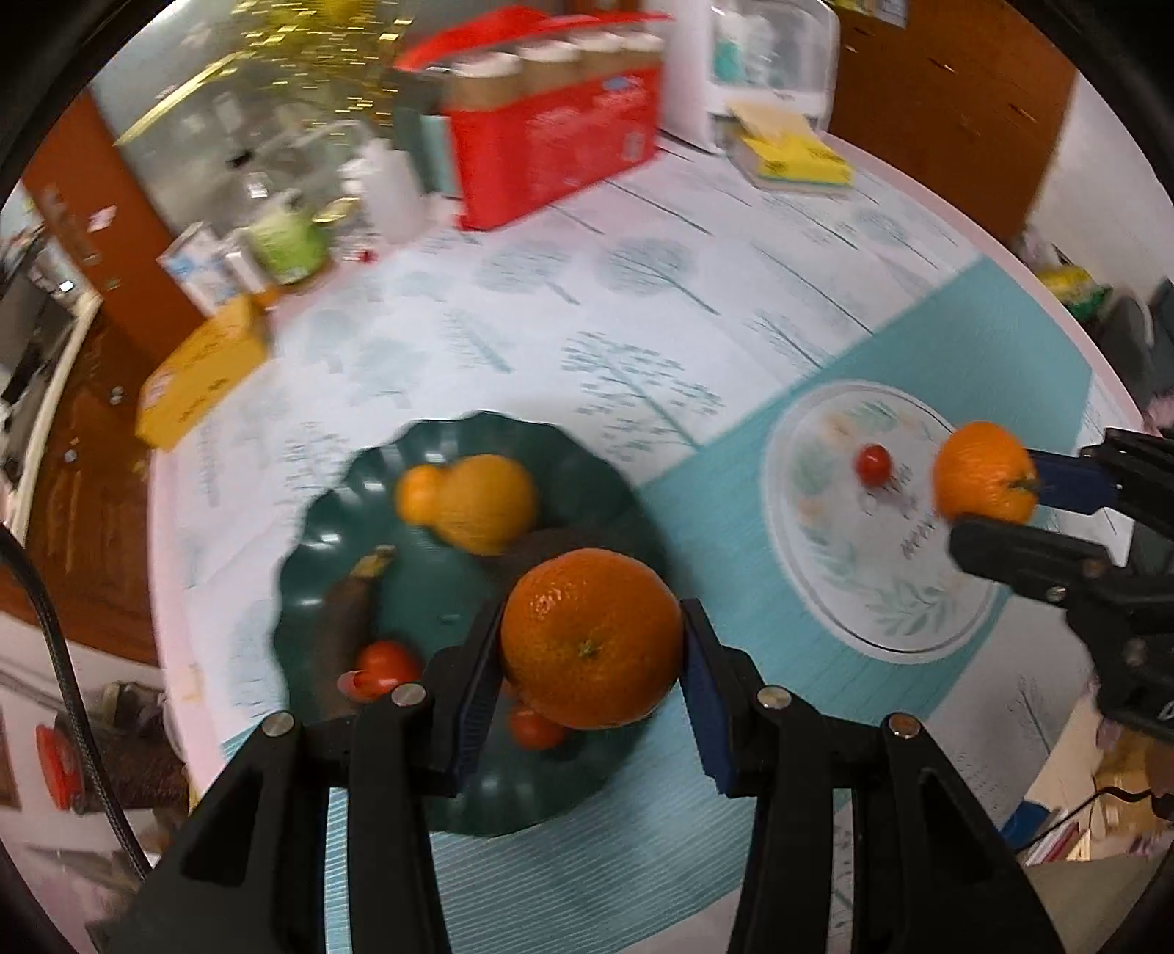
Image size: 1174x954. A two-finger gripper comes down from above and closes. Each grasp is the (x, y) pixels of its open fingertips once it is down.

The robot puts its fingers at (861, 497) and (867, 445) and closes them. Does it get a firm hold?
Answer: Yes

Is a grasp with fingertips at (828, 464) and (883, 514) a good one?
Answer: No

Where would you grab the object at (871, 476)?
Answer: [[844, 446], [892, 498]]

